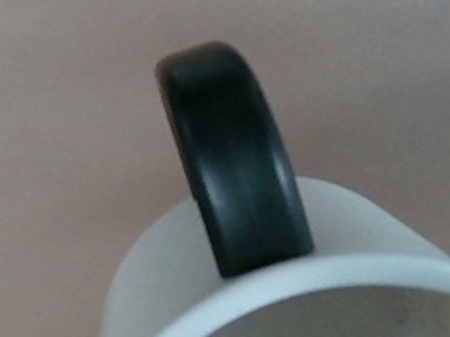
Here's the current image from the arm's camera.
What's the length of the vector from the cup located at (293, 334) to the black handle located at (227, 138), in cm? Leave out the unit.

9.8

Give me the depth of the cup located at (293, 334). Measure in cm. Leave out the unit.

20.1

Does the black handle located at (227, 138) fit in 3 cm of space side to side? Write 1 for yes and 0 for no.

1

